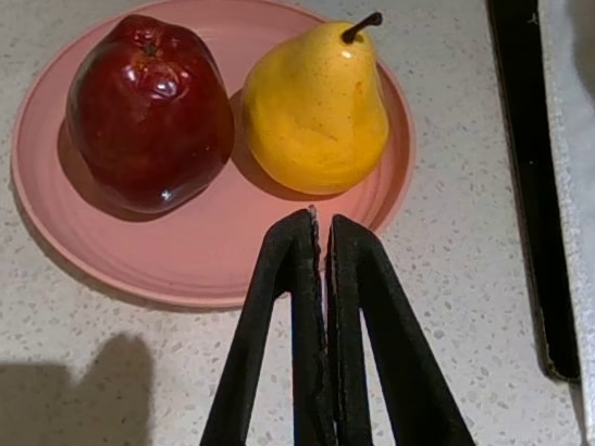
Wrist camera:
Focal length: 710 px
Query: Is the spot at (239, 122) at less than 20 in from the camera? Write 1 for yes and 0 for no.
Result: 1
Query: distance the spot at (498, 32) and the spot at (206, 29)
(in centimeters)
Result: 17.7
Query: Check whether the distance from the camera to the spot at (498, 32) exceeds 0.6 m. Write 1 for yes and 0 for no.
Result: 0
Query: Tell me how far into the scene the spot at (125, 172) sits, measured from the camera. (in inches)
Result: 12.0
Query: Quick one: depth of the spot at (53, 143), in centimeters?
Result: 35.9
